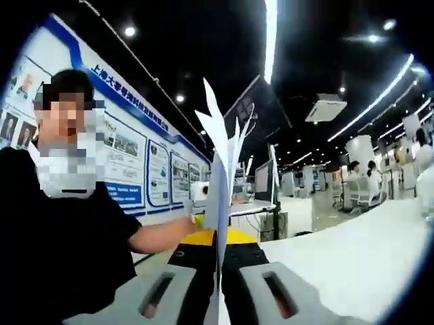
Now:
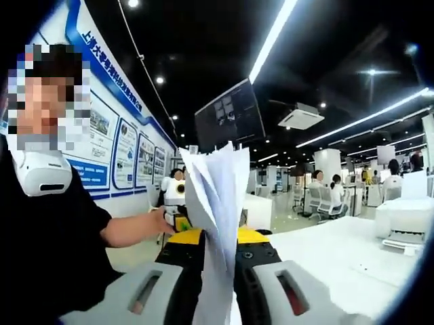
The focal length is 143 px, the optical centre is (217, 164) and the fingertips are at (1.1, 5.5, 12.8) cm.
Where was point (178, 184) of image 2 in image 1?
[203, 186]
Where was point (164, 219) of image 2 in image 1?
[192, 224]
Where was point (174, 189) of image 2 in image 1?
[200, 191]
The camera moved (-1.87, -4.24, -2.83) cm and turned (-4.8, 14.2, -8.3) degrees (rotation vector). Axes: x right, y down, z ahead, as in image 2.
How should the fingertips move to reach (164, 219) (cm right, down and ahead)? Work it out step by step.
Match in image 1: (192, 224)
Lens distortion: too large to triangulate
Depth by eye ~ 32.3 cm
Right of the camera ~ -13.4 cm
Down from the camera ~ 13.7 cm
From the fingertips = (right, down, depth) - fingertips = (-13.4, 13.7, 32.3) - (1.1, 5.5, 12.8) = (-14.5, 8.2, 19.5) cm
If I closed now, would that point be between the fingertips? no
